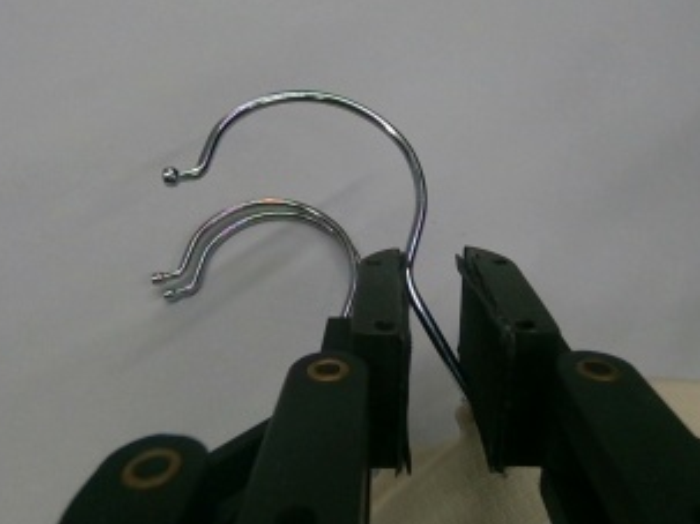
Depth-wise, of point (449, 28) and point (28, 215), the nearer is point (28, 215).
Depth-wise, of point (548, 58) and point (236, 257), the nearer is point (236, 257).
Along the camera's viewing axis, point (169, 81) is 16.7 cm out.
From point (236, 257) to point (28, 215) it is 5.7 cm.
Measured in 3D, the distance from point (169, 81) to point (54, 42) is 3.9 cm.
